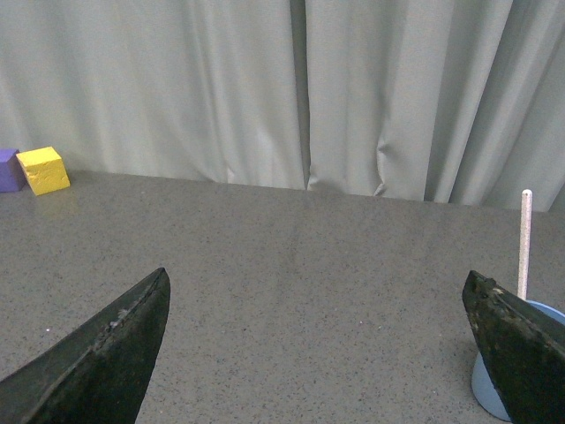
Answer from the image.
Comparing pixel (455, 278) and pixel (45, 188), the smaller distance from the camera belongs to pixel (455, 278).
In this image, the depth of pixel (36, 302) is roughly 43.1 centimetres.
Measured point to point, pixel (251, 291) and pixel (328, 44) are 38.8 centimetres apart.
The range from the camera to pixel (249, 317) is 43.0 centimetres.
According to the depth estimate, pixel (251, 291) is 46.5 centimetres from the camera.
